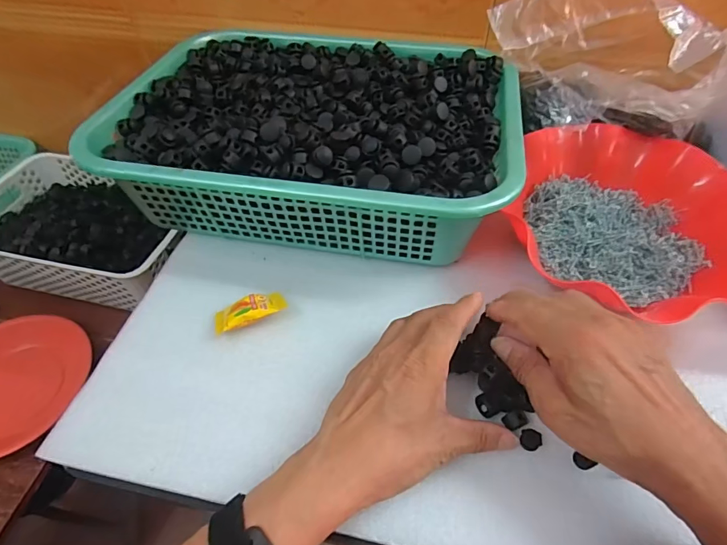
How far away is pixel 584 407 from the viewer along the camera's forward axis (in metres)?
0.25

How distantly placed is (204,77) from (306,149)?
20.7 centimetres

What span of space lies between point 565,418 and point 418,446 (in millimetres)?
87

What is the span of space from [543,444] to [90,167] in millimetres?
409

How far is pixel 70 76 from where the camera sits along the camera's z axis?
70.4 cm

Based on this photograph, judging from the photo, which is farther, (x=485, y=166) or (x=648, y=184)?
(x=648, y=184)

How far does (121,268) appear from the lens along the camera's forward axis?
610 millimetres

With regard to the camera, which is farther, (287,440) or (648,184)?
(648,184)

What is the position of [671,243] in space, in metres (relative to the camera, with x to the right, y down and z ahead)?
(0.276, -0.026, 0.392)

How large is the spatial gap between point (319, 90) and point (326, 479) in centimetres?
38.2

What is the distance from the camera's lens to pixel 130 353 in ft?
1.16

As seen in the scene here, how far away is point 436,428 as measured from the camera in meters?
0.27

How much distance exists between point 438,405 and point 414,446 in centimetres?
2.9

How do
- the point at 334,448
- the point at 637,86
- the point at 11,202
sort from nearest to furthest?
the point at 334,448, the point at 637,86, the point at 11,202

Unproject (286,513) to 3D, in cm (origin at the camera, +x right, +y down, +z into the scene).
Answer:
(-4.2, 13.3, 24.1)

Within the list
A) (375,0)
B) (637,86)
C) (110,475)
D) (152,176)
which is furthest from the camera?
(375,0)

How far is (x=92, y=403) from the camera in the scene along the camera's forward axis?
0.33 metres

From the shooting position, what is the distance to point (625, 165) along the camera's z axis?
44.5cm

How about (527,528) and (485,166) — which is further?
(485,166)

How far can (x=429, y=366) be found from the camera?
0.27 meters

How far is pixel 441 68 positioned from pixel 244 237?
0.901 ft

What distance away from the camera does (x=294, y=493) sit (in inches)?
9.78

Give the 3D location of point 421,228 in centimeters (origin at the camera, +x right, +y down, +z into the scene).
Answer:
(4.8, -3.5, 35.6)
